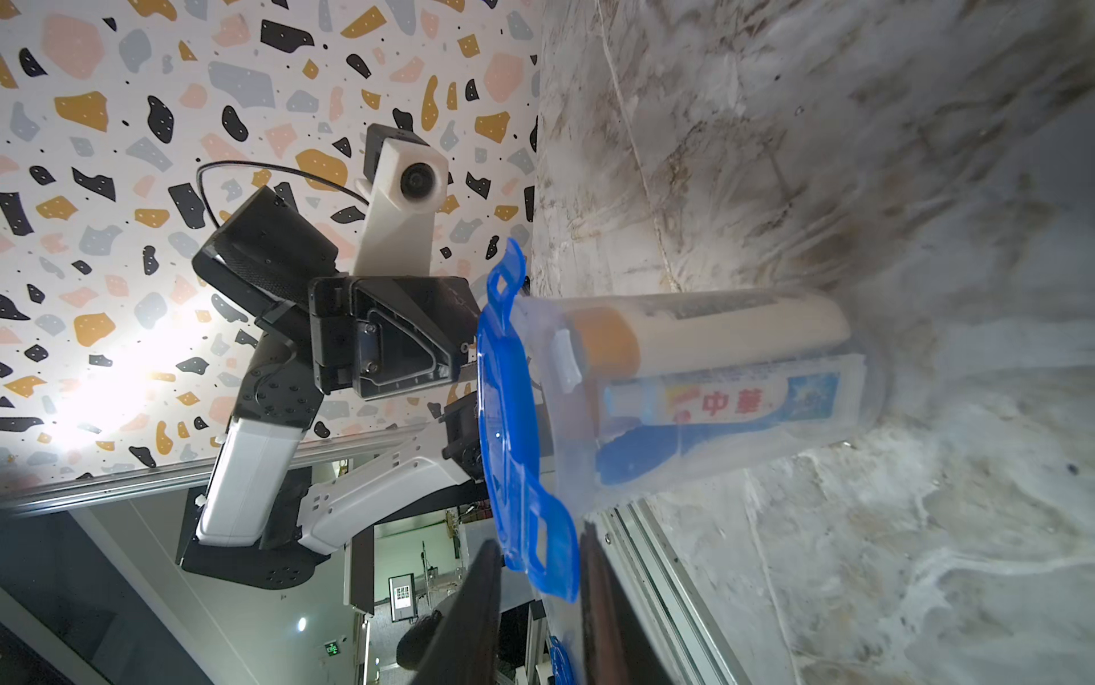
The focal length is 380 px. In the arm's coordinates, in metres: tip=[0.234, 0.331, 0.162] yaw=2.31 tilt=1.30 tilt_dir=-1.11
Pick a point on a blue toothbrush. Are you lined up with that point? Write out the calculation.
Blue toothbrush: pixel (639, 457)
Spot straight below the gripper: (546, 558)
Gap right in the image: about -0.027 m (as if seen from straight overhead; perspective puts the point's pixel right of the landing spot)
Gap up in the image: about 0.007 m
Image right, in the arm's axes = (cos(yaw), sin(yaw)) = (cos(2.31), sin(2.31)) = (-0.674, 0.739)
Image up, in the arm's axes = (-sin(yaw), cos(yaw)) = (-0.739, -0.674)
Move = gap right * image right + gap up * image up = -0.027 * (-0.674, 0.739) + 0.007 * (-0.739, -0.674) = (0.013, -0.025) m
Target = tip + move = (0.234, 0.331) + (0.013, -0.025) = (0.247, 0.306) m
Distance to move = sqrt(0.013^2 + (-0.025)^2) = 0.028 m
Lined up (within 0.02 m)? 0.028 >= 0.02, so no
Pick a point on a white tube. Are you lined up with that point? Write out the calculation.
White tube: pixel (741, 403)
Spot straight below the gripper: (546, 558)
Gap right in the image: about -0.031 m (as if seen from straight overhead; perspective puts the point's pixel right of the landing spot)
Gap up in the image: about 0.019 m
Image right, in the arm's axes = (cos(yaw), sin(yaw)) = (cos(2.31), sin(2.31)) = (-0.674, 0.739)
Image up, in the arm's axes = (-sin(yaw), cos(yaw)) = (-0.739, -0.674)
Move = gap right * image right + gap up * image up = -0.031 * (-0.674, 0.739) + 0.019 * (-0.739, -0.674) = (0.007, -0.036) m
Target = tip + move = (0.234, 0.331) + (0.007, -0.036) = (0.241, 0.295) m
Distance to move = sqrt(0.007^2 + (-0.036)^2) = 0.037 m
Lined up (within 0.02 m)? 0.037 >= 0.02, so no
